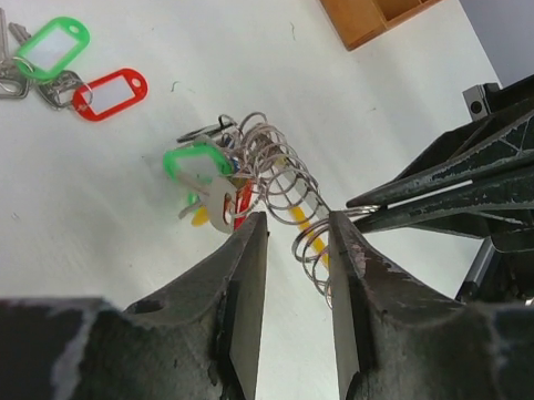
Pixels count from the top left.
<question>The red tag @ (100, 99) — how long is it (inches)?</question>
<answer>Approx. 1.9 inches.</answer>
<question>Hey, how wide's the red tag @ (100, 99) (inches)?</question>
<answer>Approx. 0.9 inches.</answer>
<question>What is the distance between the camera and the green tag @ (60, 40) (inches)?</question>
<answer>Approx. 9.7 inches.</answer>
